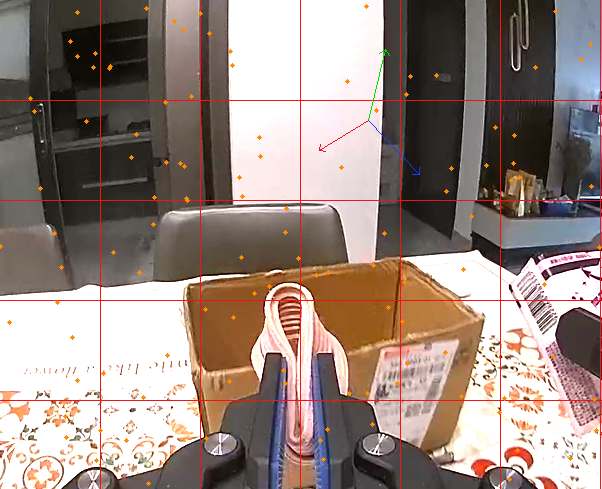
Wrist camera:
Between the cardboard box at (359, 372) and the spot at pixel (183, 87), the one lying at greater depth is the spot at pixel (183, 87).
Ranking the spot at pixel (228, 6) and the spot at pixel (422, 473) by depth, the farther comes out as the spot at pixel (228, 6).
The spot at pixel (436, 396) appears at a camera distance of 0.322m.
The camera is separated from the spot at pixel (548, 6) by 2.210m.
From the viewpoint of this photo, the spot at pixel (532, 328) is 0.142m away.
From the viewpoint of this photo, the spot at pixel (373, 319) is 0.449m away.
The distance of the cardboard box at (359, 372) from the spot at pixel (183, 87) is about 1.484m.
